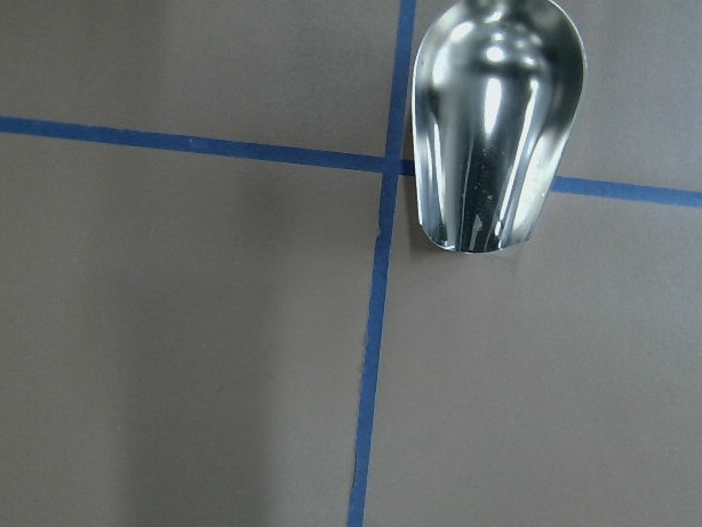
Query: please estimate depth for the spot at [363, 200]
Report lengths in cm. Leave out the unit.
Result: 33.1
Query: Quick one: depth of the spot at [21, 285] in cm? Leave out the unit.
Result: 32.3
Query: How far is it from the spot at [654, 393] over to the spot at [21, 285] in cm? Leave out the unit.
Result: 40.3
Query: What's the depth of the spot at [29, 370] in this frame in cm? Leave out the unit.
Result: 32.3
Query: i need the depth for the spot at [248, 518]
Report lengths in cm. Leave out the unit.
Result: 32.8
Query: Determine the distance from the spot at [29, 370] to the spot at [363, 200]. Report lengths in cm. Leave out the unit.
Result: 23.0
